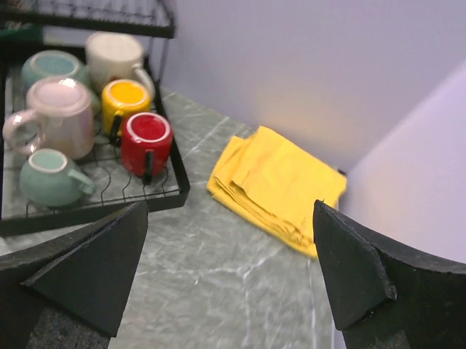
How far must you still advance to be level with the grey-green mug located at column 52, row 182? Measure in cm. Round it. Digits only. 18
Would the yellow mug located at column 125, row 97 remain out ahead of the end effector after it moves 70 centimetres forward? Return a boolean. False
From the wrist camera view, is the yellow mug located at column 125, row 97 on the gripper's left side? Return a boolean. True
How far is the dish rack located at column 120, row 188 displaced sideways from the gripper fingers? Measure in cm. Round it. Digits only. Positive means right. -22
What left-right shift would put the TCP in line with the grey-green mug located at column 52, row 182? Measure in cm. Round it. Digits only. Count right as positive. -27
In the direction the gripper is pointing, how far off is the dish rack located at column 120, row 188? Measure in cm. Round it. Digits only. 23
